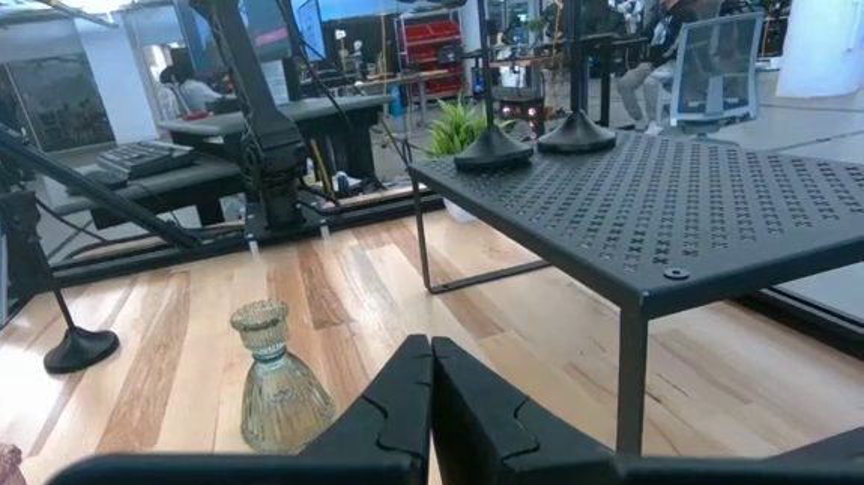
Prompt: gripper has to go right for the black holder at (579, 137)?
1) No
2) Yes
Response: 2

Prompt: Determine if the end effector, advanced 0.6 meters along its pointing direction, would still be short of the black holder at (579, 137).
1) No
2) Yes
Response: 1

